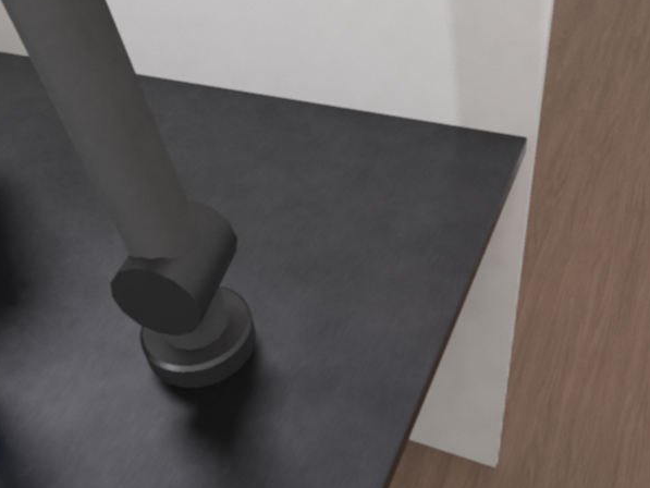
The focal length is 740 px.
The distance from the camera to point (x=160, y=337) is 0.786 meters.
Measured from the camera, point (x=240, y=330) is 0.782 meters away.
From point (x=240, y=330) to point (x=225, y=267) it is 0.078 meters.
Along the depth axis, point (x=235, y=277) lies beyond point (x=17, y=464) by 0.162 meters.
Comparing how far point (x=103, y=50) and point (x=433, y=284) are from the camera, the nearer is point (x=103, y=50).
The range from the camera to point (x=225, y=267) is 0.745 meters.
